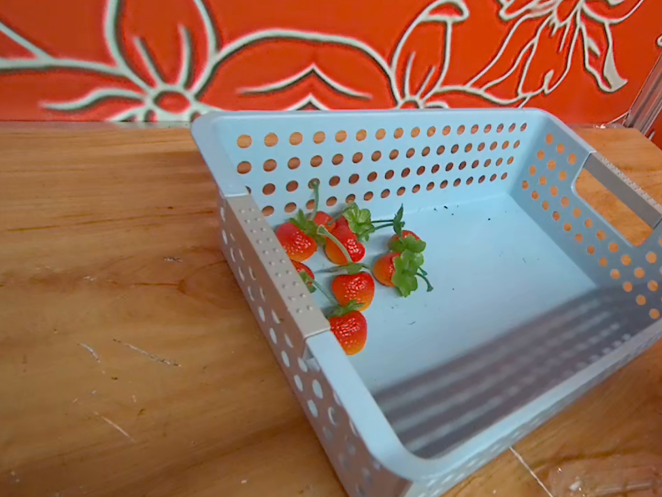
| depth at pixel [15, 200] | 0.33 m |
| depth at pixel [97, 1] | 0.37 m |
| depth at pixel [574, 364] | 0.29 m |
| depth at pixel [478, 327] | 0.30 m |
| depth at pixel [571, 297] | 0.34 m |
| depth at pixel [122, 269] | 0.30 m |
